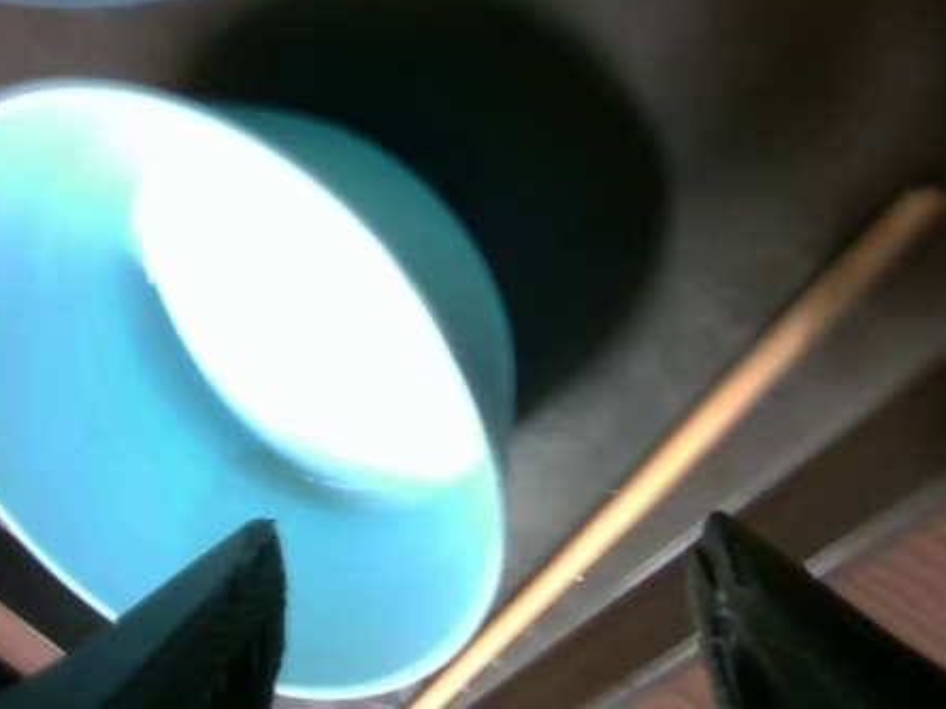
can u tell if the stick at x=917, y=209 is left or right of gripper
Right
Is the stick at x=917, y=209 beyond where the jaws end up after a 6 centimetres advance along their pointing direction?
Nope
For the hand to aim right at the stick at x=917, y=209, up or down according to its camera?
Up
